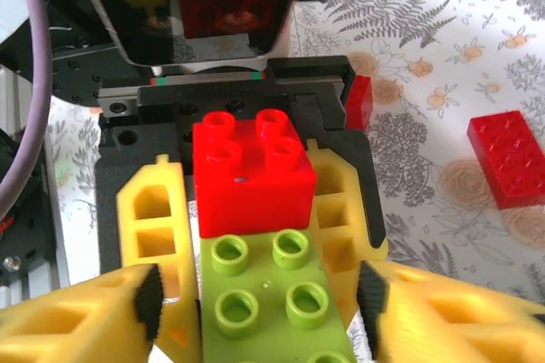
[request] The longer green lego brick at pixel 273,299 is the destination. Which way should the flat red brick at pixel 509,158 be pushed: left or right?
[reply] Left
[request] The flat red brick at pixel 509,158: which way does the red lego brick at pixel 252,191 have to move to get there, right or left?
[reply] Right
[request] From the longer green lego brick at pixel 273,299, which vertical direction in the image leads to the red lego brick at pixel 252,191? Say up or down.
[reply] Up
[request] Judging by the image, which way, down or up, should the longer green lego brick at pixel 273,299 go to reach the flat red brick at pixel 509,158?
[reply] Up
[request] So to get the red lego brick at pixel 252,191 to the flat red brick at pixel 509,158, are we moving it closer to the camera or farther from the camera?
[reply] Farther
